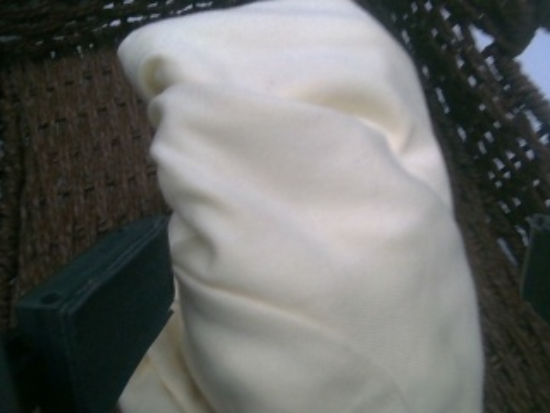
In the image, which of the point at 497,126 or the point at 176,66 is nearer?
the point at 176,66

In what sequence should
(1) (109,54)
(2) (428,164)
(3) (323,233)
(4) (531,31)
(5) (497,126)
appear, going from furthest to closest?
(1) (109,54), (5) (497,126), (4) (531,31), (2) (428,164), (3) (323,233)

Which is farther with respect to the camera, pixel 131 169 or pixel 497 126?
pixel 131 169

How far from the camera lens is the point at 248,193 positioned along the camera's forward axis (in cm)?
9.5

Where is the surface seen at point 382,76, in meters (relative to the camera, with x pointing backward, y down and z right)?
(-0.121, -0.043, 0.036)

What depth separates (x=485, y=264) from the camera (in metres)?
0.181

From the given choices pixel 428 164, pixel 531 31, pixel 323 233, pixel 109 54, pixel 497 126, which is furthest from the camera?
pixel 109 54

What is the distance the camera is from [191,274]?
0.310 ft

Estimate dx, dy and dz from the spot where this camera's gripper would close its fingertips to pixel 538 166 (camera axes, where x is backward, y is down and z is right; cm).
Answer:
(-4.5, -2.6, 9.9)

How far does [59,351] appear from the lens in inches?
2.37

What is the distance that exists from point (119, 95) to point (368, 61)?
166 millimetres

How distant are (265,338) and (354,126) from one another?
0.199ft

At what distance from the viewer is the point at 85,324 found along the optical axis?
2.48 inches

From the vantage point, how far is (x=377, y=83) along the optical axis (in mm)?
118

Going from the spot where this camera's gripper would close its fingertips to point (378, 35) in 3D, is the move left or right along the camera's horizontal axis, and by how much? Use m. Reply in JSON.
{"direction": "right", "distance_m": 0.019}

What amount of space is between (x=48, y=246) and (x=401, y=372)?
0.176 m

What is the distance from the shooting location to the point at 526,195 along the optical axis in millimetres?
169

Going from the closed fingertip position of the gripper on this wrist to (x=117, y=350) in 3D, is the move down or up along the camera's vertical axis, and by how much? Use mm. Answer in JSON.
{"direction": "down", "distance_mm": 19}

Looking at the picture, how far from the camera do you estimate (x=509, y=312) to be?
17.1cm

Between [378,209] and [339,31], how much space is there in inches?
2.62

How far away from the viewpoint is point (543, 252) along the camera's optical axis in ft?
0.229

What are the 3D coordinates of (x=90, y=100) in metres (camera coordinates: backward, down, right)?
(-0.230, -0.063, -0.109)

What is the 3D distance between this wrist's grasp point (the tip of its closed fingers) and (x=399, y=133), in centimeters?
3.9

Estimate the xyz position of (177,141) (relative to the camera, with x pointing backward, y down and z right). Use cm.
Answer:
(-9.9, -1.7, -2.5)

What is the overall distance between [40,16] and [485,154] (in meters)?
0.266

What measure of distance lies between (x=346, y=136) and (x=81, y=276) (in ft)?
0.224
